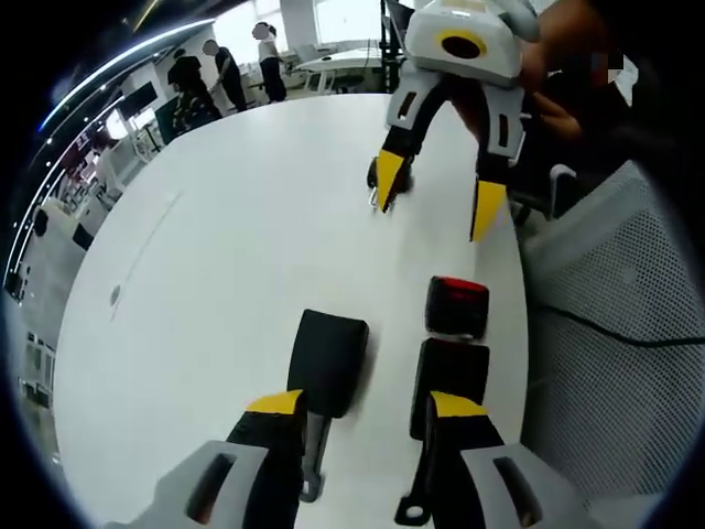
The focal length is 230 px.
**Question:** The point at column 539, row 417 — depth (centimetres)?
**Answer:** about 14.0 centimetres

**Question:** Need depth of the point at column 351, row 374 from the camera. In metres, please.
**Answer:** about 0.150 metres

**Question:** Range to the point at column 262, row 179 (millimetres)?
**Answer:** about 303 millimetres

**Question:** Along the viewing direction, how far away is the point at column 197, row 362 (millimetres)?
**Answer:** about 180 millimetres

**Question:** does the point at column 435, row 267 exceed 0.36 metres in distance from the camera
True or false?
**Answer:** false

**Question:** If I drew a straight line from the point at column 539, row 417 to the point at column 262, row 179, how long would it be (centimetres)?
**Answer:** about 44.7 centimetres

